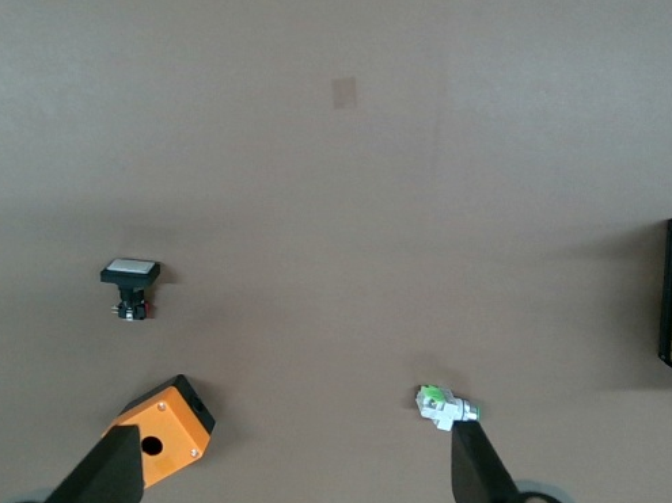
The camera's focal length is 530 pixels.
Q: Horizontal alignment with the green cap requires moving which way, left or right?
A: The green cap is positioned to the gripper's right.
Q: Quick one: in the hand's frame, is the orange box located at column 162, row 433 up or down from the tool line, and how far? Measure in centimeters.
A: In the gripper's frame, the vertical correction needed to align with the orange box located at column 162, row 433 is 16.2 cm down.
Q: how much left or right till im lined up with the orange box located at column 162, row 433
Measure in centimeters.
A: With respect to the gripper tips, the lateral displacement of the orange box is 15.8 cm to the left.
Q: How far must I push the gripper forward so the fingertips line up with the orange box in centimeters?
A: Along where the gripper points, the separation between its tips and the orange box is 33.8 cm.
